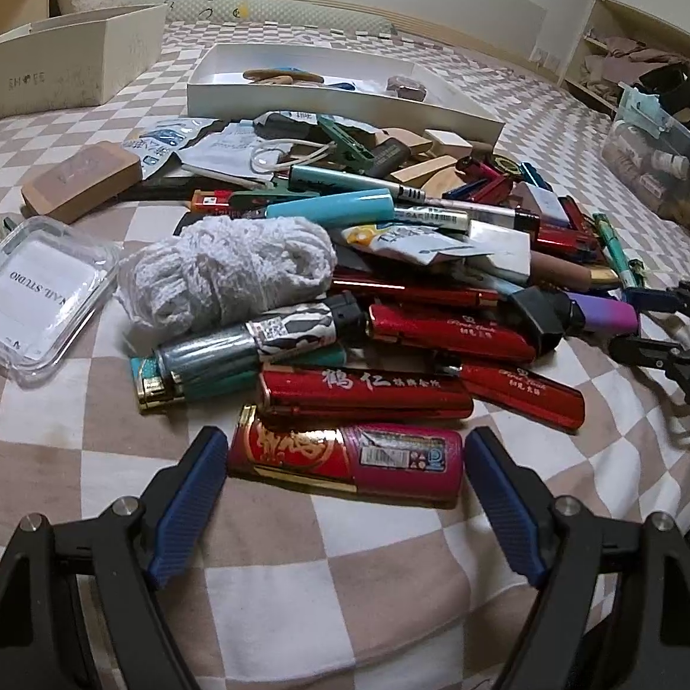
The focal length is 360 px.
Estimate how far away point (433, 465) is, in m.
0.110
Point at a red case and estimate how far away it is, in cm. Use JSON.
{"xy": [292, 391], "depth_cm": 11.1}
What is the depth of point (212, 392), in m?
0.118
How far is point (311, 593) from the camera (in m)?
0.087
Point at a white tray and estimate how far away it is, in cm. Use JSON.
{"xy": [216, 89], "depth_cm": 23.3}
